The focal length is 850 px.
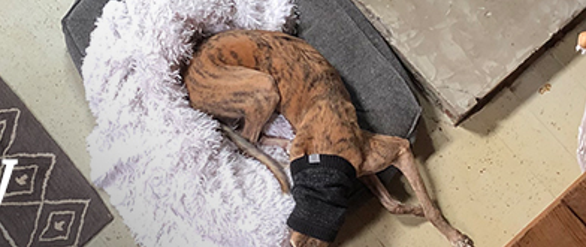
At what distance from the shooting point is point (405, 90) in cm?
273

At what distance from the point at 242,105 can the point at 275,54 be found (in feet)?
0.61

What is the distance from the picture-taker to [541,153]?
9.28ft

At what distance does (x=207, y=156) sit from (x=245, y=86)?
294 millimetres

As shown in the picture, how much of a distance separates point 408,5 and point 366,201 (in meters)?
0.66

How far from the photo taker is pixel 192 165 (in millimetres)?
2701

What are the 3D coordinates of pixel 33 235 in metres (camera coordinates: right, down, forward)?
(-0.88, 0.38, 2.90)

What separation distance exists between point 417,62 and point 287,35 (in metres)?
0.44

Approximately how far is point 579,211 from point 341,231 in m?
1.85

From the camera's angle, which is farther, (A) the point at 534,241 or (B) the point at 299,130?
(B) the point at 299,130

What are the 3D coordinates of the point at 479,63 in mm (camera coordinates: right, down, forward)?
(606, -195, 2778)

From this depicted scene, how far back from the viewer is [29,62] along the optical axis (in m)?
3.00

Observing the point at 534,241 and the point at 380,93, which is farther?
the point at 380,93

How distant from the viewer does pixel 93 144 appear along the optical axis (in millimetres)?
2872

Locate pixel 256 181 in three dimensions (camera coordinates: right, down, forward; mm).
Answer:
(-117, 185, 2724)

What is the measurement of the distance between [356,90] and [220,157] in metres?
0.49

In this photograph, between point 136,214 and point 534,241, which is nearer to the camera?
point 534,241

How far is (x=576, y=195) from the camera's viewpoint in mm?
1016

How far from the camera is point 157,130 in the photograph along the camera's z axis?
2.72 metres

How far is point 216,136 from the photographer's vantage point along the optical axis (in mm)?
2706

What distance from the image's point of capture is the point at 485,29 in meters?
2.79
